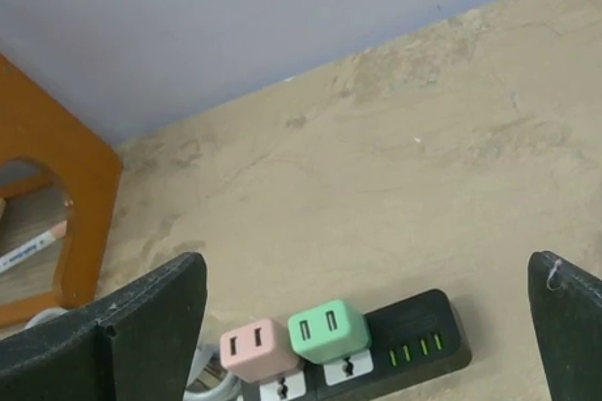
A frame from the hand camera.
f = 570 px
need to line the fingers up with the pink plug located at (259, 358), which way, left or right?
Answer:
Left.
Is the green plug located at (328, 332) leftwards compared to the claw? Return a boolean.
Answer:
True
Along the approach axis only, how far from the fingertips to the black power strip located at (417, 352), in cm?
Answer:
7.4 cm.
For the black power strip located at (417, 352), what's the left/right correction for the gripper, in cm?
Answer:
Right by 3.1 cm.
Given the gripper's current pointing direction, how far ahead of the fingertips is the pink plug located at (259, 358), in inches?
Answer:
2.6 in.
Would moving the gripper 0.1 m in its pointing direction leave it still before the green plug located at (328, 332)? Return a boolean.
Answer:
False
